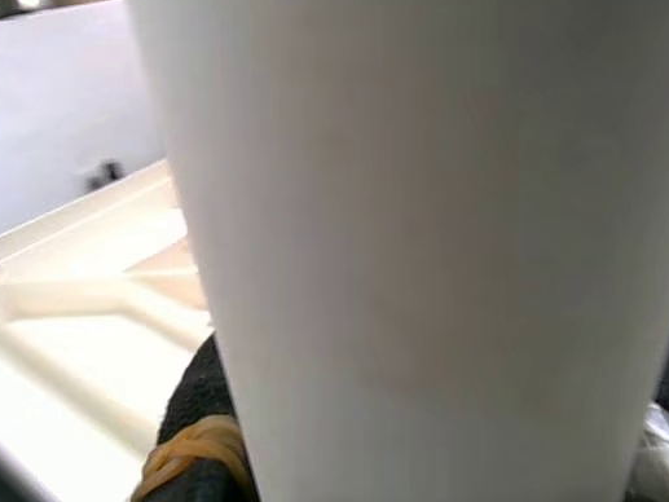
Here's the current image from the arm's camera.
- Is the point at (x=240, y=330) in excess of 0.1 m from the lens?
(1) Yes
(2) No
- 2
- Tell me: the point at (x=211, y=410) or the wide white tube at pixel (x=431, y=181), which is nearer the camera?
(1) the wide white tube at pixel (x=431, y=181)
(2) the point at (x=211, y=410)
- 1
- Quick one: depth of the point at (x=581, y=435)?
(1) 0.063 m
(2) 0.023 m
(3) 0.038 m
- 1
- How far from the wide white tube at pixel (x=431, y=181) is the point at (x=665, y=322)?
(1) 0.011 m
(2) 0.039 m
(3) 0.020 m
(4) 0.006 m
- 2
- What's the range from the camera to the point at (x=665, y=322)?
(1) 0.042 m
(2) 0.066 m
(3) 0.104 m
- 2
